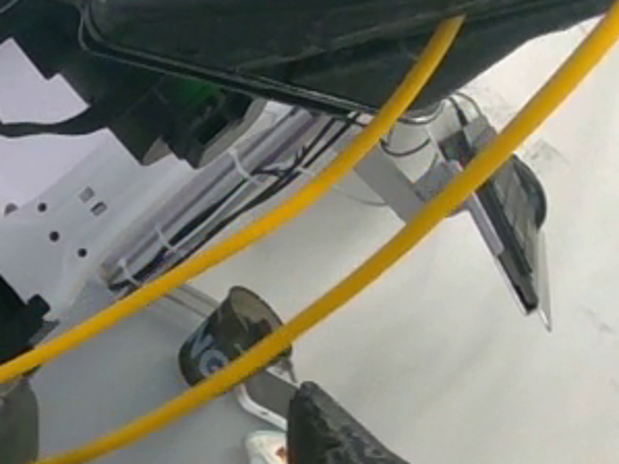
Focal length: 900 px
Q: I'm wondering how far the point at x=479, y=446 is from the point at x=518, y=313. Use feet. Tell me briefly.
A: 1.4 ft
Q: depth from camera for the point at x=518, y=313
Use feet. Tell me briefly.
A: That's 5.2 ft.
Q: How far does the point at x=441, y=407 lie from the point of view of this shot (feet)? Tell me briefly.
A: Estimated at 5.6 ft.
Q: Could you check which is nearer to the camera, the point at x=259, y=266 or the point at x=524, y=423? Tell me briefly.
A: Going with the point at x=259, y=266.
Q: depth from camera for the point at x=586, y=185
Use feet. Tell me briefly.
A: Close to 4.6 ft.
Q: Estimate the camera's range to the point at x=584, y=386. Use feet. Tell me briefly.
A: The camera is 6.1 ft from the point at x=584, y=386.
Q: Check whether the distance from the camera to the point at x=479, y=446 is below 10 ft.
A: Yep
